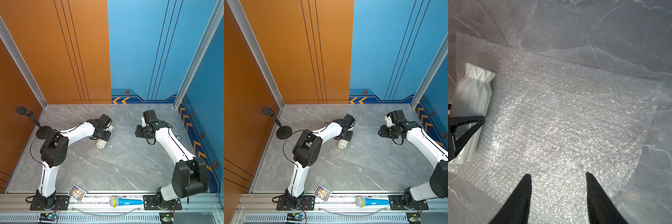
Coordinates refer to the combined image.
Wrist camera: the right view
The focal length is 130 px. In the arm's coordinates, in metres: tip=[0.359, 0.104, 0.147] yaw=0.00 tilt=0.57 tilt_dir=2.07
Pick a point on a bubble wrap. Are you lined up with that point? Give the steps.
Bubble wrap: at (567, 116)
Where the gripper would land: (581, 142)
Offset right in the picture ≈ -0.025 m
Offset up in the picture ≈ 0.043 m
Picture right, in the arm's axes = (cos(yaw), sin(yaw)) = (cos(0.00), sin(0.00)) = (1.000, 0.000)
Picture up, in the arm's axes = (-sin(yaw), cos(yaw)) = (0.000, 1.000)
Move = offset right × picture right + offset up × picture up = -0.025 × (1.000, 0.000) + 0.043 × (0.000, 1.000) = (-0.025, 0.043) m
Target = tip + move = (0.359, 0.104) + (-0.025, 0.043) = (0.334, 0.147) m
Length of the move = √((-0.025)² + 0.043²) = 0.050 m
Lined up (within 0.02 m)? 0.050 ≥ 0.02, so no
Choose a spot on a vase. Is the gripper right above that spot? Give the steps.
Vase: at (472, 96)
Where the gripper would land: (581, 142)
Offset right in the picture ≈ -0.203 m
Offset up in the picture ≈ 0.077 m
Picture right, in the arm's axes = (cos(yaw), sin(yaw)) = (cos(0.00), sin(0.00)) = (1.000, 0.000)
Picture up, in the arm's axes = (-sin(yaw), cos(yaw)) = (0.000, 1.000)
Move = offset right × picture right + offset up × picture up = -0.203 × (1.000, 0.000) + 0.077 × (0.000, 1.000) = (-0.203, 0.077) m
Target = tip + move = (0.359, 0.104) + (-0.203, 0.077) = (0.156, 0.181) m
Length of the move = √((-0.203)² + 0.077²) = 0.217 m
Lined up (within 0.02 m)? 0.217 ≥ 0.02, so no
